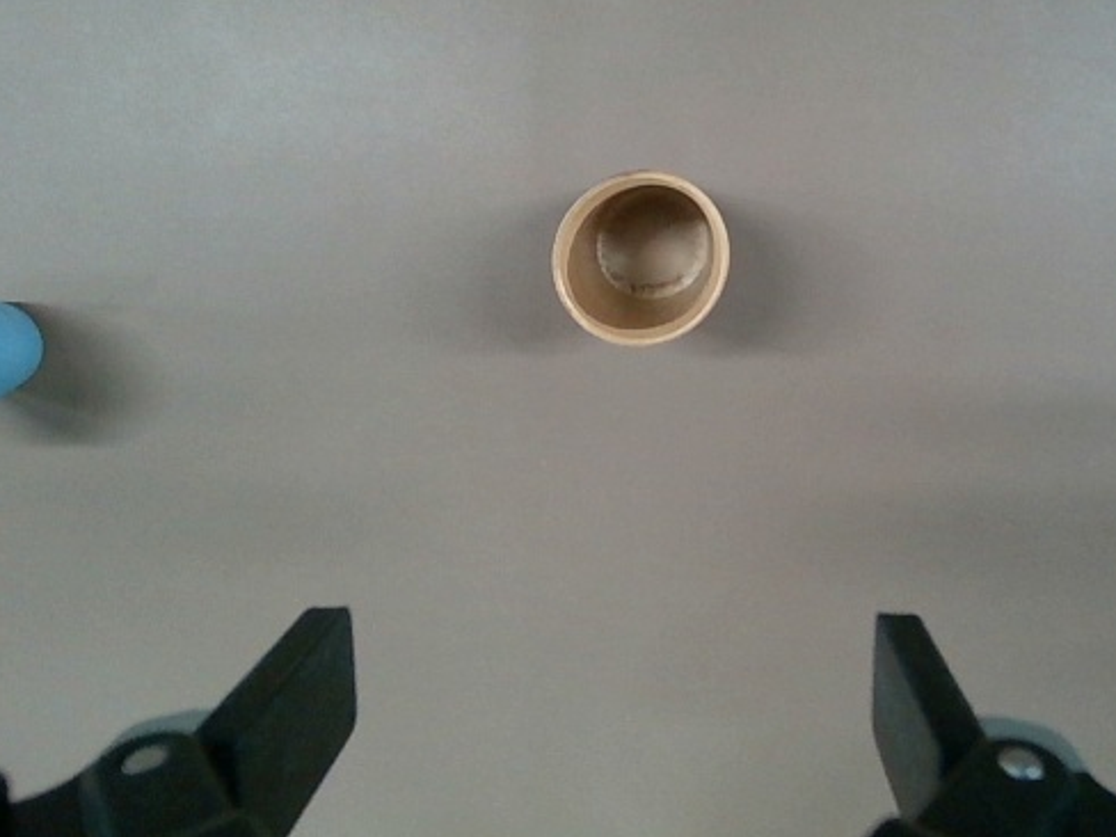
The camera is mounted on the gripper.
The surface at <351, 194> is 0.0 centimeters above the tabletop.
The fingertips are 37.6 centimeters off the tabletop.
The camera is 53.0 centimeters above the tabletop.
